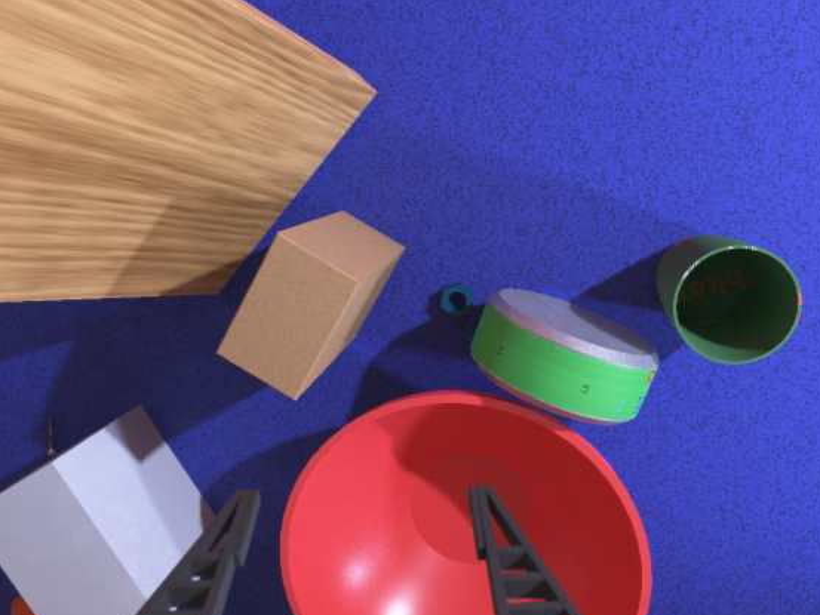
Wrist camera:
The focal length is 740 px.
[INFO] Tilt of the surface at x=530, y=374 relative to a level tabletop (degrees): 20
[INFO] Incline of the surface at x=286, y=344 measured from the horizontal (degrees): 0
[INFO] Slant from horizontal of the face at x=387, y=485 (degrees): 37
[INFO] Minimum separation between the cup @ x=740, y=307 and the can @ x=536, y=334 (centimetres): 1.4
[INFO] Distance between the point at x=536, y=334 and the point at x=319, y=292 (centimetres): 9.4
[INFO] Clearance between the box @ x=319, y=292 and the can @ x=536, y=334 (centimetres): 5.1
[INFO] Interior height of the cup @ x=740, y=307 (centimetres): 6.6
